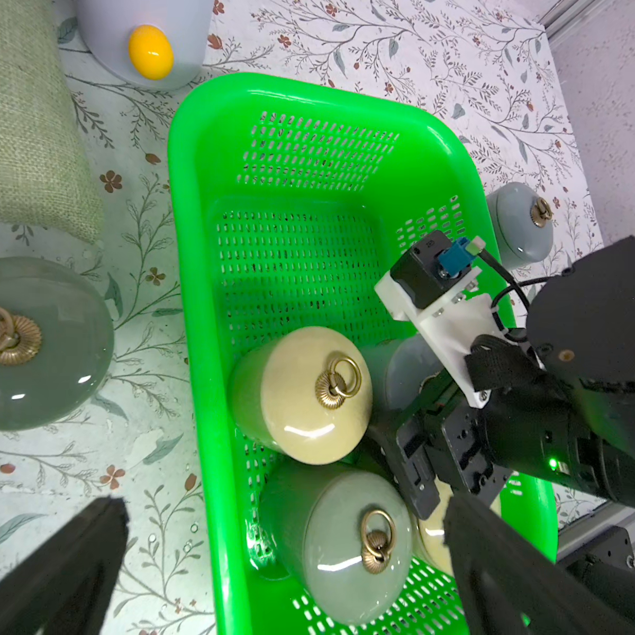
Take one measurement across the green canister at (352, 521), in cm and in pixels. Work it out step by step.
Real span ≈ 7.7 cm
Edge pixels: (291, 573), (393, 487)
Span in pixels = sqrt((393 - 291)^2 + (573 - 487)^2) = 133 px
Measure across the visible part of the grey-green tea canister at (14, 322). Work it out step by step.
Real span ≈ 7.6 cm
Edge pixels: (14, 257), (14, 429)
Span in pixels = 429 - 257 = 172 px
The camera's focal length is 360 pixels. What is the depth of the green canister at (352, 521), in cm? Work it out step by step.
Distance = focal length * real span / span in pixels = 360 * 7.7 / 133 = 20.8 cm
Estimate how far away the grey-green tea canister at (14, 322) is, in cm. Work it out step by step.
Distance = focal length * real span / span in pixels = 360 * 7.6 / 172 = 15.9 cm
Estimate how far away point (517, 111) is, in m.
0.521
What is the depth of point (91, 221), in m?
0.211
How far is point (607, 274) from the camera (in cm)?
13.9
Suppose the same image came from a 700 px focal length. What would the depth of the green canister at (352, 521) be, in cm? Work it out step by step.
Distance = focal length * real span / span in pixels = 700 * 7.7 / 133 = 40.5 cm
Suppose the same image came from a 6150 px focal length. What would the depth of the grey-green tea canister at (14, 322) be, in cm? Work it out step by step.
Distance = focal length * real span / span in pixels = 6150 * 7.6 / 172 = 271.7 cm
